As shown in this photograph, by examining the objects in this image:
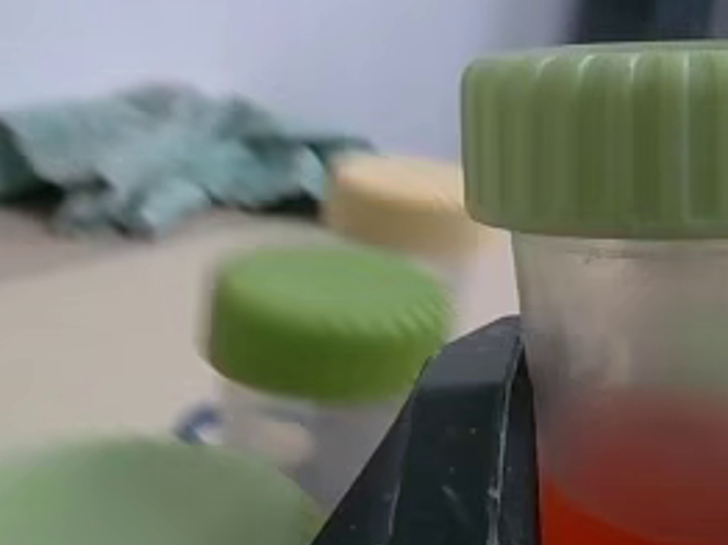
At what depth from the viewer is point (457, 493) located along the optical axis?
69mm

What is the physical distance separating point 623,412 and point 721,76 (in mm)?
25

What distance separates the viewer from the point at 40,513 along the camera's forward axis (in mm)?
101

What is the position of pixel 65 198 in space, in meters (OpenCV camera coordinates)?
(-0.145, -0.037, 0.577)

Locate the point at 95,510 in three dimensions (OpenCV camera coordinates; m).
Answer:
(-0.023, 0.021, 0.101)

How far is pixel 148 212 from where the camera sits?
0.542 meters

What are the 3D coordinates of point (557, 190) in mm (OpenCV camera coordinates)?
(14, -6, 75)

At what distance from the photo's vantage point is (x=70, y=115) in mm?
564

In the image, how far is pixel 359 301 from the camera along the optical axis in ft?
0.474

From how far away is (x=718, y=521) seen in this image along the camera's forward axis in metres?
0.077

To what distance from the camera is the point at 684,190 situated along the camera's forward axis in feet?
0.230

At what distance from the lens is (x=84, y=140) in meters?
0.558

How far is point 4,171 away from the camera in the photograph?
55.5cm
